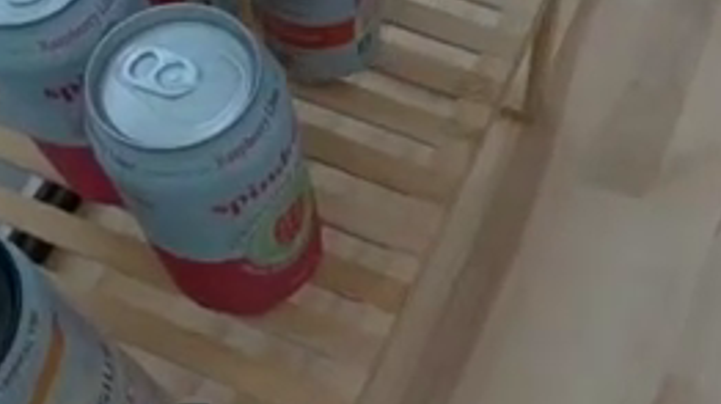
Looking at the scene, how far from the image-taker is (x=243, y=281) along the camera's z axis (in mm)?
332

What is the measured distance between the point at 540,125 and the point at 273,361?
30.5cm

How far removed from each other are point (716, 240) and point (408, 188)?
25.7 cm

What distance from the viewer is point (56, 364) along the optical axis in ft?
0.74

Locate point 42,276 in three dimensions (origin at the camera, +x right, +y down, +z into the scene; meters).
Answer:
(-0.080, 0.019, 0.227)

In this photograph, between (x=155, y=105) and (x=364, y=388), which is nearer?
(x=155, y=105)

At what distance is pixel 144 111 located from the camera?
0.27 meters

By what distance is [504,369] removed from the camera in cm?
51.8

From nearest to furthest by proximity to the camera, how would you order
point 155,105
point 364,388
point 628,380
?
point 155,105 < point 364,388 < point 628,380

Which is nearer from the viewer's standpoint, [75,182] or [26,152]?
[75,182]

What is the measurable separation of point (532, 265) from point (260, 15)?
9.79 inches

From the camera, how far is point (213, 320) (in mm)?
367

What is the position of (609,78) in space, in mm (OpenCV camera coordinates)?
(169, -82, 607)

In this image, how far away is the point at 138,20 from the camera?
29.0 centimetres

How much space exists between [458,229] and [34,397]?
373 millimetres

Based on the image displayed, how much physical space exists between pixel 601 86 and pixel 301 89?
26.8cm

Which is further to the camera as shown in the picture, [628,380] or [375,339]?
[628,380]

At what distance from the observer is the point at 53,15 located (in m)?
0.30

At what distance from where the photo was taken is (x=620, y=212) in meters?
0.56

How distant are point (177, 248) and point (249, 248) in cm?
2.4

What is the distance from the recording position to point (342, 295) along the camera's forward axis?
369 millimetres

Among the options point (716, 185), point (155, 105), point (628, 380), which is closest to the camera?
point (155, 105)

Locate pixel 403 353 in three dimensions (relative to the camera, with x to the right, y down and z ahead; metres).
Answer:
(0.026, 0.091, 0.524)
